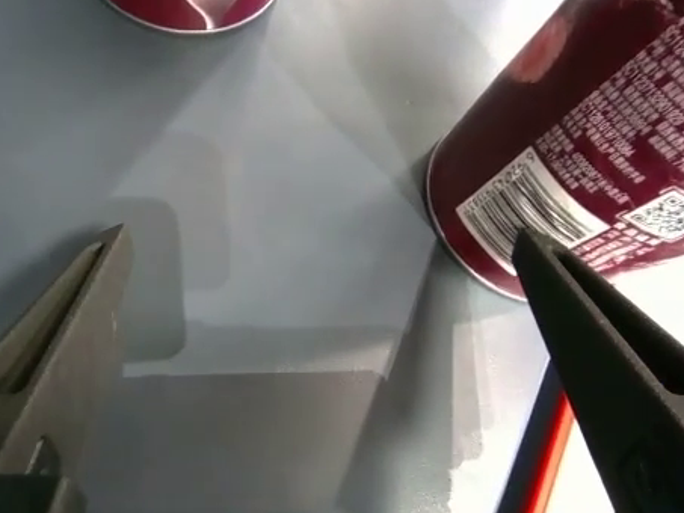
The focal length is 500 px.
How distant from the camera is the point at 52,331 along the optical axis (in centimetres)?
8.5

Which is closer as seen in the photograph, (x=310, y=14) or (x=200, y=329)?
(x=200, y=329)

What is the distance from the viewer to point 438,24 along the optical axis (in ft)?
0.576

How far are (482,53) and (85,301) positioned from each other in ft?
0.499

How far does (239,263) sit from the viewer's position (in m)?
0.128

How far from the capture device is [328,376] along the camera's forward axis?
0.124 metres

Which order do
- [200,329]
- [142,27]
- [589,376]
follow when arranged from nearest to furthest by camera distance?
[589,376]
[200,329]
[142,27]

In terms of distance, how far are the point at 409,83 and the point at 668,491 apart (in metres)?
0.128

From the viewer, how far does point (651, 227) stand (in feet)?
0.347

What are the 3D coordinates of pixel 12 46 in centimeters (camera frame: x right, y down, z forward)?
(-9.5, -6.1, 13.3)

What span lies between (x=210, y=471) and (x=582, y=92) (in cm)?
10.8

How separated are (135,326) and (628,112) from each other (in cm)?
11.1

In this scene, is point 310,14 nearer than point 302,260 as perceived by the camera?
No

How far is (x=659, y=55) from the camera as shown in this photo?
0.267 ft

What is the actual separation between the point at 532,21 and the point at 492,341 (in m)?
0.121

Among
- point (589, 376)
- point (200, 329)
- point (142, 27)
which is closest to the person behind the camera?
point (589, 376)

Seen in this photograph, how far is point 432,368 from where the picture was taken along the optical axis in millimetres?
132

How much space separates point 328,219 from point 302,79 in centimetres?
4.8

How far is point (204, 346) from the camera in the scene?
0.118m

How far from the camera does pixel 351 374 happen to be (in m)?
0.125

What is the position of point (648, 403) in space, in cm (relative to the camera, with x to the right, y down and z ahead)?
(4.8, 2.3, 8.3)

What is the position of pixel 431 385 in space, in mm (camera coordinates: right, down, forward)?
(23, 34, 131)

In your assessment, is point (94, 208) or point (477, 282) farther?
point (477, 282)
